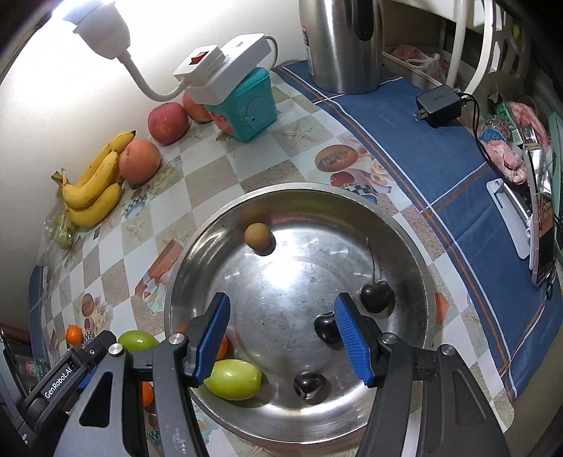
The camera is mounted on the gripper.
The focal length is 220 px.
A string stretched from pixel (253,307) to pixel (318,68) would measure 349mm.
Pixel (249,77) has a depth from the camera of 193mm.
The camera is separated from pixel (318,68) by 253mm.
